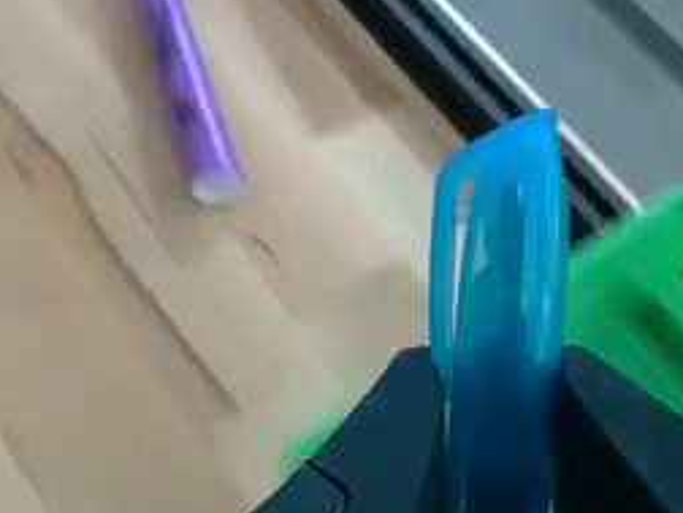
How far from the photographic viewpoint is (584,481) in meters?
0.087

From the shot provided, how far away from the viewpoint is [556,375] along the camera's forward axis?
96mm

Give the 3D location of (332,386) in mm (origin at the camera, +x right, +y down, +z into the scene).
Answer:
(-2, 39, 270)

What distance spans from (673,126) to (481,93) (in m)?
1.338

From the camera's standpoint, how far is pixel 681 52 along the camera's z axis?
1635mm

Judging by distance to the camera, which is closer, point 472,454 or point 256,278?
point 472,454

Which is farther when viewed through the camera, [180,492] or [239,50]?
[239,50]

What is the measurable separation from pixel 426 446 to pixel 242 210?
8.88 inches

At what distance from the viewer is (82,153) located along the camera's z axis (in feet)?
0.982

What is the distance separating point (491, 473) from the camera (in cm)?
9.5

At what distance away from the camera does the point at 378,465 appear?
0.074 m

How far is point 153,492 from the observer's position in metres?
0.247

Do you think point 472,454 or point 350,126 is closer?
point 472,454

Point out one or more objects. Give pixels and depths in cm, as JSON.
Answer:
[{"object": "blue marker", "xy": [497, 373], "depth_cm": 9.5}]

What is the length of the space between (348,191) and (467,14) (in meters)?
1.374

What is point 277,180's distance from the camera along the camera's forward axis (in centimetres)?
30.5

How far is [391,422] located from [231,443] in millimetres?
181

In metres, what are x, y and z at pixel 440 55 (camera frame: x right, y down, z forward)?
(0.037, -0.074, 0.325)
